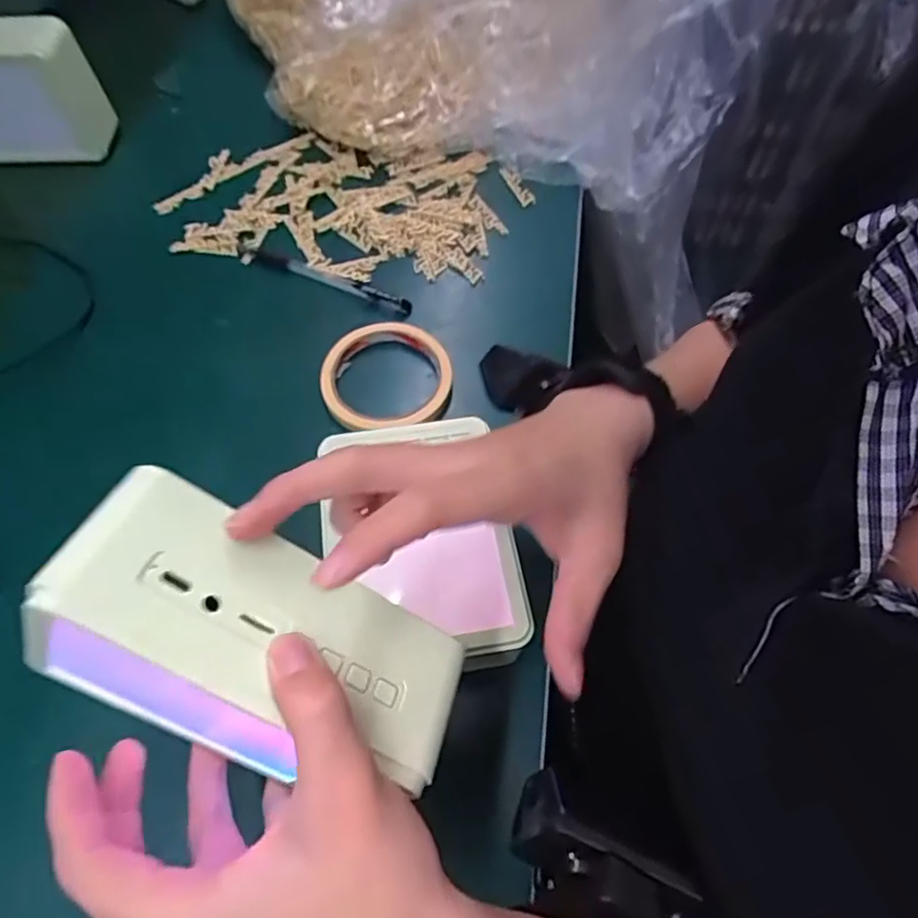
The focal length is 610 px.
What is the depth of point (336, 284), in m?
0.489
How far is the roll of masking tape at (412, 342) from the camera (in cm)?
44.4
